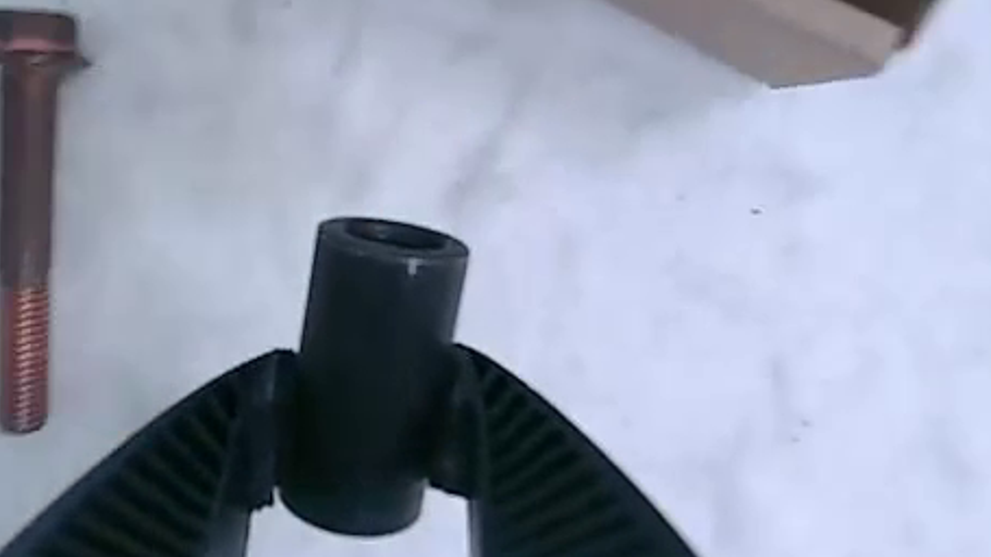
- To pick up the sleeve, how wide is it across?
- 0.7 in
- The sleeve at x=386, y=296 and the copper-brown bolt at x=25, y=227: distance?
- 3.3 in
- How far away does the copper-brown bolt sit from the point where this was shot?
- 6.8 in
